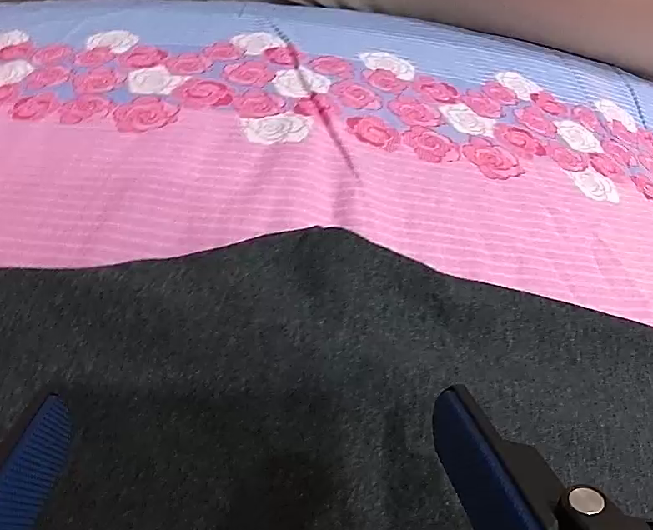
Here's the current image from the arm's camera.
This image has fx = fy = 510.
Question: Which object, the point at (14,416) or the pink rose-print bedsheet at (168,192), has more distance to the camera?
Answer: pink rose-print bedsheet at (168,192)

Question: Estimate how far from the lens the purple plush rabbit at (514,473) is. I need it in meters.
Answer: no purple plush rabbit in view

